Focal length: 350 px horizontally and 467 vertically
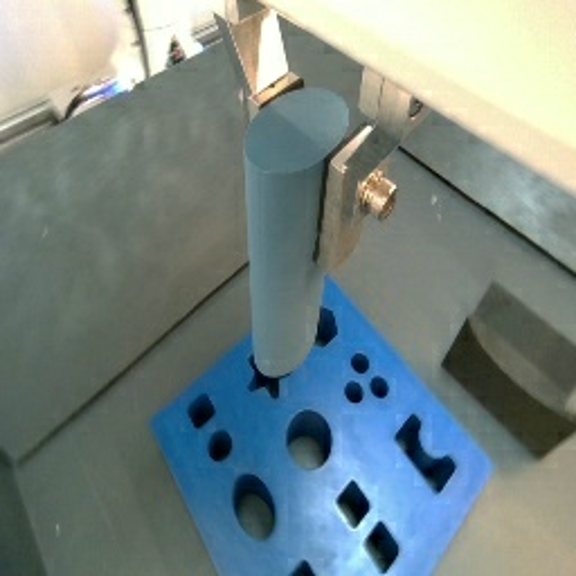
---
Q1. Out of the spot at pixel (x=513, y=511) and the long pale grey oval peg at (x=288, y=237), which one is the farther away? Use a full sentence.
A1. Of the spot at pixel (x=513, y=511) and the long pale grey oval peg at (x=288, y=237), the more distant from the viewpoint is the spot at pixel (x=513, y=511).

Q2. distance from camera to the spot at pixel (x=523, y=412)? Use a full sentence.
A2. Looking through the camera, the spot at pixel (x=523, y=412) is about 14.2 inches away.

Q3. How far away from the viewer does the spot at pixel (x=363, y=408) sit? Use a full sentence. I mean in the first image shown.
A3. The estimated depth of the spot at pixel (x=363, y=408) from the camera is 13.6 inches.

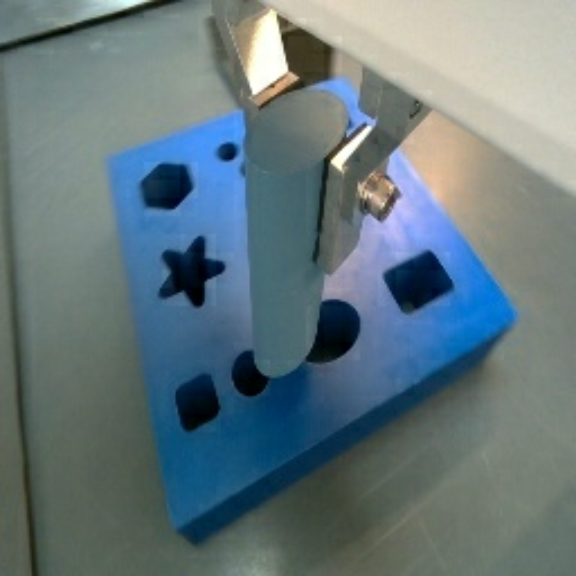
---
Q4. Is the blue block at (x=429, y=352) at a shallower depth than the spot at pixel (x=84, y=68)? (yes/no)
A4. yes

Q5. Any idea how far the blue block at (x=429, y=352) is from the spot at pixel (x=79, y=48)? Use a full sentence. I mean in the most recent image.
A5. The spot at pixel (x=79, y=48) lies at a distance from the blue block at (x=429, y=352) of about 20.1 inches.

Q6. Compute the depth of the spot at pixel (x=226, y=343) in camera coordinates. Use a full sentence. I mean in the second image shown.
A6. In camera coordinates, the spot at pixel (x=226, y=343) has a depth of 8.6 inches.

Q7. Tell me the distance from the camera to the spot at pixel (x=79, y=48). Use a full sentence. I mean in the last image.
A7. The spot at pixel (x=79, y=48) is at a depth of 18.2 inches.

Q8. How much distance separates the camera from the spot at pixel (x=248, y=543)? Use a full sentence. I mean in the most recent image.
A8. The z-distance from the camera to the spot at pixel (x=248, y=543) is 8.5 inches.

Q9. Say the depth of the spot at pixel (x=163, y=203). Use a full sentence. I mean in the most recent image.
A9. In camera coordinates, the spot at pixel (x=163, y=203) has a depth of 12.2 inches.

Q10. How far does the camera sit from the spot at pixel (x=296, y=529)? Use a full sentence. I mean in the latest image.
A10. The spot at pixel (x=296, y=529) lies at roughly 8.6 inches from the camera.

